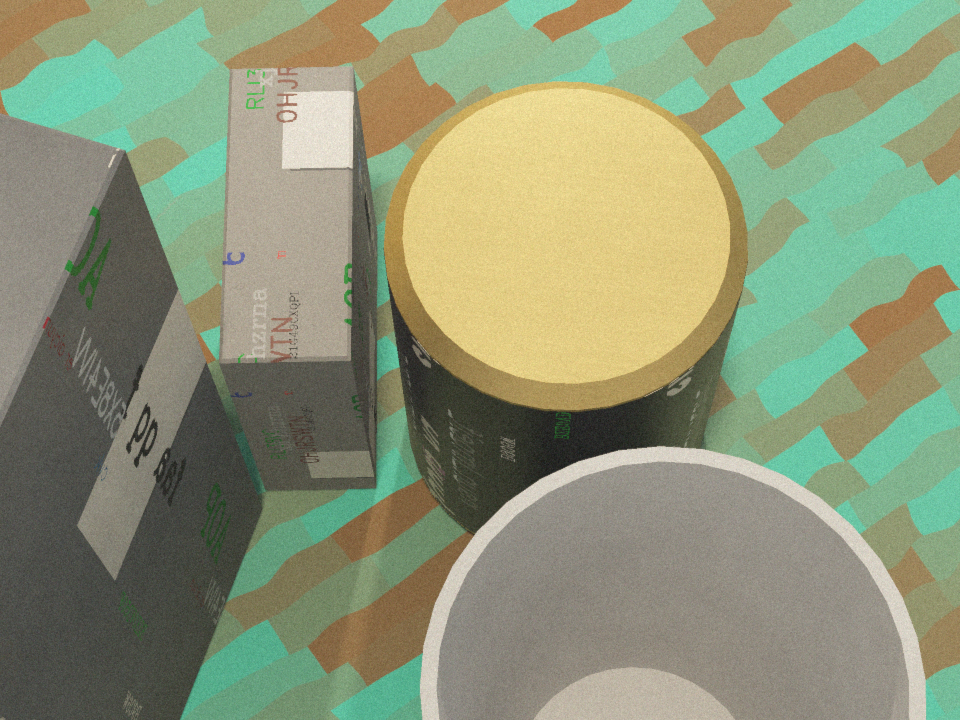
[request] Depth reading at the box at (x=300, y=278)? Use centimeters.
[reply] approximately 41.5 cm
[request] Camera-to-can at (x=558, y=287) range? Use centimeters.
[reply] approximately 38.8 cm
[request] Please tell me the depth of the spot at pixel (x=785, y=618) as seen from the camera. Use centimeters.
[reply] approximately 40.5 cm
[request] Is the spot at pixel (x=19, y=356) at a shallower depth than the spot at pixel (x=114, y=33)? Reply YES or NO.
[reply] YES
